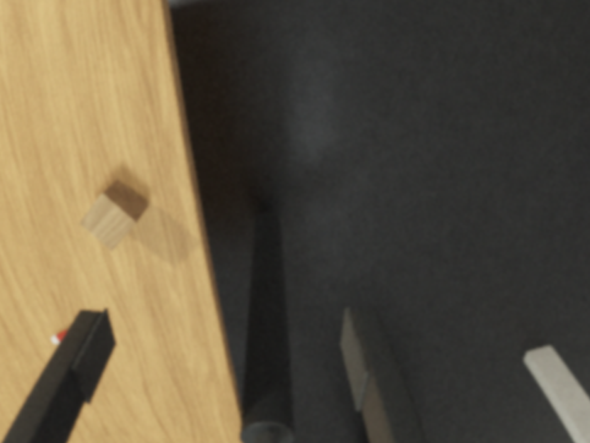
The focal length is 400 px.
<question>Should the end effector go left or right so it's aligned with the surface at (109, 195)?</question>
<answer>left</answer>
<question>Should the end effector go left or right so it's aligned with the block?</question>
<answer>left</answer>
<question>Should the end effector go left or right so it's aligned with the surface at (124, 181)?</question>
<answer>left</answer>
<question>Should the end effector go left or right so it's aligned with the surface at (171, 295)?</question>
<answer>left</answer>
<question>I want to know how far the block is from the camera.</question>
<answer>~39.4 cm</answer>
